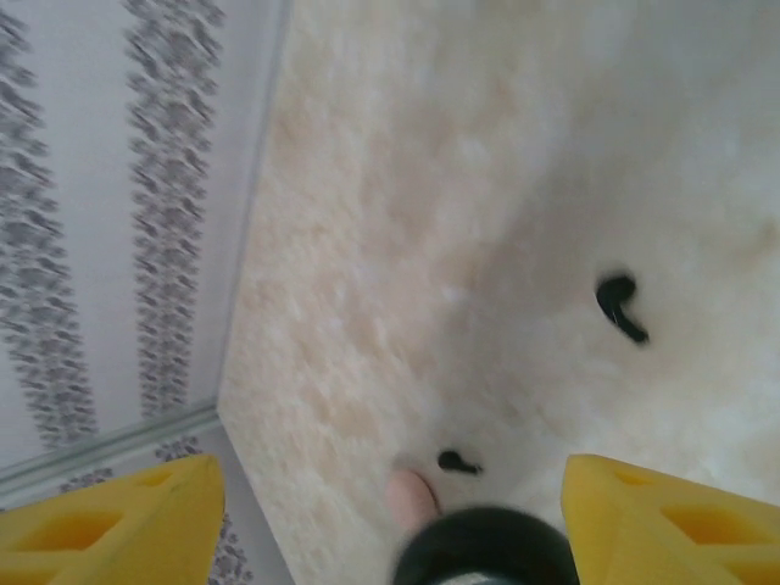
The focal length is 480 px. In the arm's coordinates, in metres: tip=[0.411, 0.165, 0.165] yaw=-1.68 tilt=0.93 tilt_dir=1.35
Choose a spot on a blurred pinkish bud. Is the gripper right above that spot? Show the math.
Blurred pinkish bud: at (412, 494)
Where the gripper would land: (714, 303)
Error right in the image ≈ -0.151 m
Error up in the image ≈ -0.192 m
Image right, in the arm's axes = (cos(yaw), sin(yaw)) = (cos(-1.68), sin(-1.68)) = (-0.109, -0.994)
Image up, in the arm's axes = (-sin(yaw), cos(yaw)) = (0.994, -0.109)
Move = error right × image right + error up × image up = -0.151 × (-0.109, -0.994) + (-0.192) × (0.994, -0.109) = (-0.174, 0.171) m
New position = tip + move = (0.411, 0.165) + (-0.174, 0.171) = (0.237, 0.336) m
Distance to move = √((-0.174)² + 0.171²) = 0.244 m
Lined up (within 0.02 m)? 0.244 ≥ 0.02, so no
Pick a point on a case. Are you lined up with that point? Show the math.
Case: at (488, 549)
Where the gripper would land: (714, 303)
Error right in the image ≈ 0.010 m, ignoring height (the point only appears left of the landing spot because of the viewpoint)
Error up in the image ≈ -0.022 m
Image right, in the arm's axes = (cos(yaw), sin(yaw)) = (cos(-1.68), sin(-1.68)) = (-0.109, -0.994)
Image up, in the arm's axes = (-sin(yaw), cos(yaw)) = (0.994, -0.109)
Move = error right × image right + error up × image up = 0.010 × (-0.109, -0.994) + (-0.022) × (0.994, -0.109) = (-0.023, -0.008) m
New position = tip + move = (0.411, 0.165) + (-0.023, -0.008) = (0.388, 0.157) m
Distance to move = √((-0.023)² + (-0.008)²) = 0.024 m
Lined up (within 0.02 m)? 0.024 ≥ 0.02, so no
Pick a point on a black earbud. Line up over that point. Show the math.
Black earbud: at (622, 305)
Where the gripper would land: (714, 303)
Error right in the image ≈ -0.031 m
Error up in the image ≈ -0.009 m
Image right, in the arm's axes = (cos(yaw), sin(yaw)) = (cos(-1.68), sin(-1.68)) = (-0.109, -0.994)
Image up, in the arm's axes = (-sin(yaw), cos(yaw)) = (0.994, -0.109)
Move = error right × image right + error up × image up = -0.031 × (-0.109, -0.994) + (-0.009) × (0.994, -0.109) = (-0.006, 0.032) m
New position = tip + move = (0.411, 0.165) + (-0.006, 0.032) = (0.405, 0.197) m
Distance to move = √((-0.006)² + 0.032²) = 0.033 m
Lined up before moving (within 0.02 m)? 0.033 ≥ 0.02, so no
